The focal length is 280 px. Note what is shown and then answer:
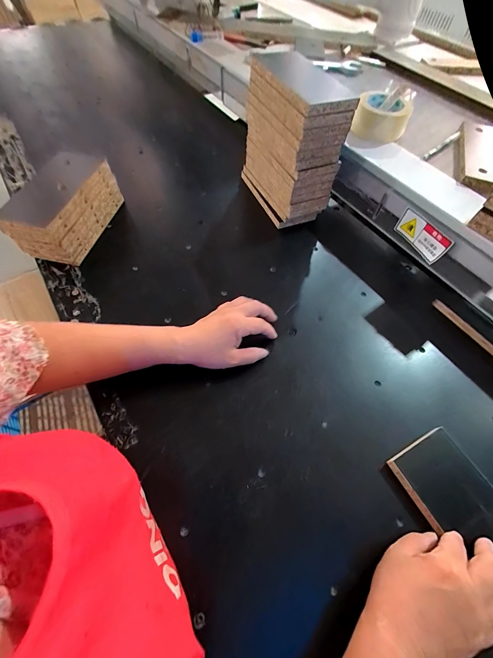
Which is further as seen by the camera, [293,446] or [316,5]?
[316,5]

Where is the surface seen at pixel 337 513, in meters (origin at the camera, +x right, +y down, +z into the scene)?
(0.105, 0.212, 0.323)

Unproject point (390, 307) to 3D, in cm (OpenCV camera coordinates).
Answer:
(37.0, -5.6, 71.9)

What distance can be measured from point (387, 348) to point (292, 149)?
1.206 feet

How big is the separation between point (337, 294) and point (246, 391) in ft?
0.82

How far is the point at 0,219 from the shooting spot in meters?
0.40

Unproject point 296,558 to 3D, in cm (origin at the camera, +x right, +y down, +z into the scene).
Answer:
(5.4, 24.8, 30.4)

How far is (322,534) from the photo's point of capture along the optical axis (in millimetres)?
313

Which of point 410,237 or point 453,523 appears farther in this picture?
point 410,237

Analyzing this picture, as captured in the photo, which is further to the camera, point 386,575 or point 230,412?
point 230,412

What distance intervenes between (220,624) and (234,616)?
1.5 cm

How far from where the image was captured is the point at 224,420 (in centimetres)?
37.5

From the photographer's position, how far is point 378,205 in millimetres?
553

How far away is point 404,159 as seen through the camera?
1.826ft

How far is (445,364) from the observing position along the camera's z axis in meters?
0.45

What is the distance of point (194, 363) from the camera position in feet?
1.22

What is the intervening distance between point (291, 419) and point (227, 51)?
102.8cm

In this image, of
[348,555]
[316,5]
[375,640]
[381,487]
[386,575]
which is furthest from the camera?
[316,5]

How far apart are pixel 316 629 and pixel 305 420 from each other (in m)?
0.20

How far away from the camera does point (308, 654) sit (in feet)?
0.87

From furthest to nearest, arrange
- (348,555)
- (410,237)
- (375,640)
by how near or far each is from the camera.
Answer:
(410,237) → (348,555) → (375,640)

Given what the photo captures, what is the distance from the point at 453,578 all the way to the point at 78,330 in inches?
17.75

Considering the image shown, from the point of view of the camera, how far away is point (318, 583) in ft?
0.96
